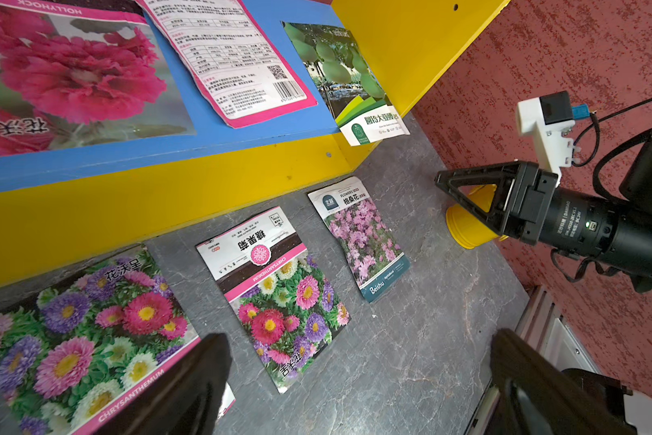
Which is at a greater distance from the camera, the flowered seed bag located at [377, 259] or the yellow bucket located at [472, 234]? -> The yellow bucket.
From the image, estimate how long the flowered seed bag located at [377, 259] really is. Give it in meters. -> 0.171m.
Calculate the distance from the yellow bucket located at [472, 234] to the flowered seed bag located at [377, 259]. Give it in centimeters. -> 22.5cm.
